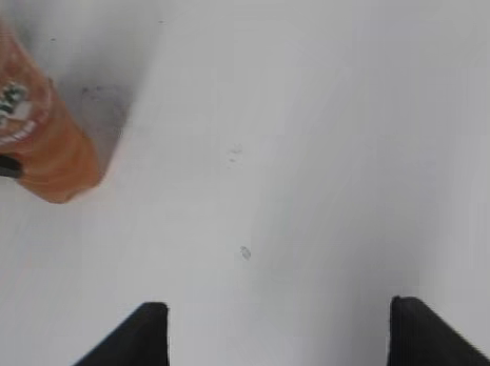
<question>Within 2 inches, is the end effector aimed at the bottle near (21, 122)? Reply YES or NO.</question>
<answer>NO</answer>
